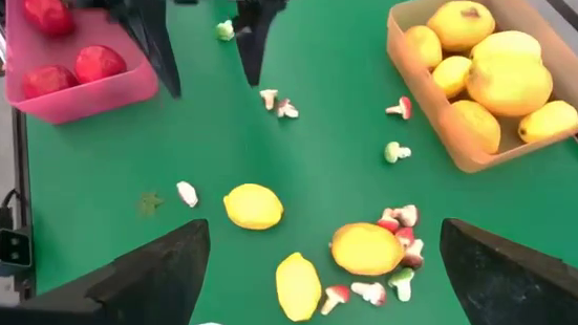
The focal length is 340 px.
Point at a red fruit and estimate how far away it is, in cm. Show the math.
Pixel: (100, 63)
Edge pixels: (75, 68), (119, 55)
Span in pixels = √((119 − 75)² + (68 − 55)²) = 46 px
True span ≈ 6.2 cm
Distance = focal length × true span / span in pixels = 340 × 6.2 / 46 = 45.8 cm
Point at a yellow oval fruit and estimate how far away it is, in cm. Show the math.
Pixel: (254, 207)
Edge pixels: (226, 206), (282, 206)
Span in pixels = 282 − 226 = 56 px
True span ≈ 6.7 cm
Distance = focal length × true span / span in pixels = 340 × 6.7 / 56 = 40.7 cm
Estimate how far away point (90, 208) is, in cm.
45.2
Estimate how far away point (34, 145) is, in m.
0.496
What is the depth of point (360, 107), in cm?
49.3
